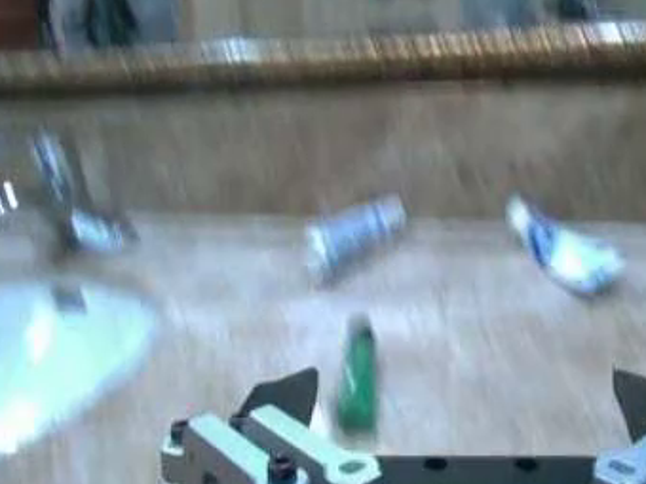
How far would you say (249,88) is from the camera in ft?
2.635

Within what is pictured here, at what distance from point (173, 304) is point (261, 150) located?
202mm

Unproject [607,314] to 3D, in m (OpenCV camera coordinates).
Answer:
(0.264, 0.052, 0.545)

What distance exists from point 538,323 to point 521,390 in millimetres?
86

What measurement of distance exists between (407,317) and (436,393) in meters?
0.108

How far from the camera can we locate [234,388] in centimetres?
54.8

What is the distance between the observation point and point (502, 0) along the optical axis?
4.422 ft

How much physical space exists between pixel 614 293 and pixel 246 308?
0.374 meters

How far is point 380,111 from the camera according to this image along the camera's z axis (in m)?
0.750

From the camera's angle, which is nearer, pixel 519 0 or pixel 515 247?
pixel 515 247

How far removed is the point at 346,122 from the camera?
76.9cm

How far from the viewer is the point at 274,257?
75.8cm

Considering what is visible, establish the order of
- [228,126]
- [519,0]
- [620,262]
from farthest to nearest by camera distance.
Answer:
[519,0], [228,126], [620,262]

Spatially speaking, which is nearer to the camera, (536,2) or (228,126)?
(228,126)

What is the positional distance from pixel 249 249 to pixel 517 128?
344mm

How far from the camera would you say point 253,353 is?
59.0cm

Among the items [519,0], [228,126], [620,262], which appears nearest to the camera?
[620,262]

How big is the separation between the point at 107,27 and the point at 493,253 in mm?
1214

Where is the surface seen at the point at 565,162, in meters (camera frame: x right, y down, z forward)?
(0.280, -0.069, 0.680)

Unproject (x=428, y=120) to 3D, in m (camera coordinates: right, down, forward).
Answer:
(0.127, -0.110, 0.730)

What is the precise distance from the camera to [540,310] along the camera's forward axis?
56.9 cm

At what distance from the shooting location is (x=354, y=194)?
78.9 cm

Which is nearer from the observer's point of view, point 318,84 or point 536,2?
point 318,84
